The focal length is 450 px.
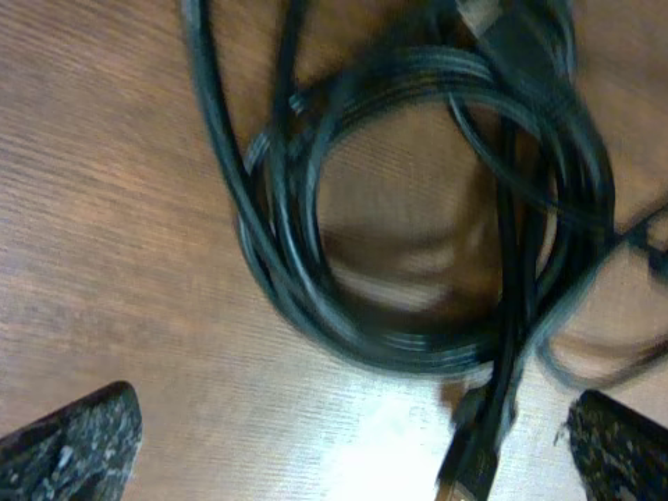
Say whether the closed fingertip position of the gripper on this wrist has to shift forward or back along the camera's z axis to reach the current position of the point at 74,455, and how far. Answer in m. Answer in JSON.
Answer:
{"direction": "back", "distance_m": 0.018}

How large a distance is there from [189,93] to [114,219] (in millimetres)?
43

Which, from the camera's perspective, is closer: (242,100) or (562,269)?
(242,100)

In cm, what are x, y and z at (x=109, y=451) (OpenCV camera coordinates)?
(-4.2, 3.8, 8.7)

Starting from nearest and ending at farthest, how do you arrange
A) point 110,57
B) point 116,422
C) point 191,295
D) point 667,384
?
1. point 116,422
2. point 110,57
3. point 191,295
4. point 667,384

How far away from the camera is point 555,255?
0.163 meters

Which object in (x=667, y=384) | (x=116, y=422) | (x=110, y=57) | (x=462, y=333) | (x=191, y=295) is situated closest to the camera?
(x=116, y=422)

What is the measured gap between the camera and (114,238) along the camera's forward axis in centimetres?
14.0

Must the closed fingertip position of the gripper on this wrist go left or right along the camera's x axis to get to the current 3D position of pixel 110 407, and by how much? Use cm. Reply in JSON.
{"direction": "left", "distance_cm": 4.8}

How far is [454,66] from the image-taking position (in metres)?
0.139

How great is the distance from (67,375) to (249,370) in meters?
0.056

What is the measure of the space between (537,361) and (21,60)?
204mm

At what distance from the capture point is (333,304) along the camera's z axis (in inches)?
6.04

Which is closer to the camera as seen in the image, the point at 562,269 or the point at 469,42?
the point at 469,42

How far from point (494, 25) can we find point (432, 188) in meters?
0.054

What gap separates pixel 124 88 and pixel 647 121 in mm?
183

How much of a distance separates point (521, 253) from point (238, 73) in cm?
11.5

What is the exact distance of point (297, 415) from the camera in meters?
0.169

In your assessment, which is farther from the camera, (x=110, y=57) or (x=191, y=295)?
(x=191, y=295)

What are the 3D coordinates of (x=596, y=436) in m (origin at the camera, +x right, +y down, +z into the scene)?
(0.052, 0.037, 0.085)

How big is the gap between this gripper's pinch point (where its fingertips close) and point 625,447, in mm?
49

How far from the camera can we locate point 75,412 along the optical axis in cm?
7.8

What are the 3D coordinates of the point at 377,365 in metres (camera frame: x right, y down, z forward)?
(0.016, 0.042, 0.166)

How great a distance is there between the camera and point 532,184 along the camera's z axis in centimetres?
15.6

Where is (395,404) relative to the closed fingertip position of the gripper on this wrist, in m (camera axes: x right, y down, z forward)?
(0.019, 0.027, 0.081)

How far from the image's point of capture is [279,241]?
0.477ft

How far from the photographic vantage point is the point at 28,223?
0.440 ft
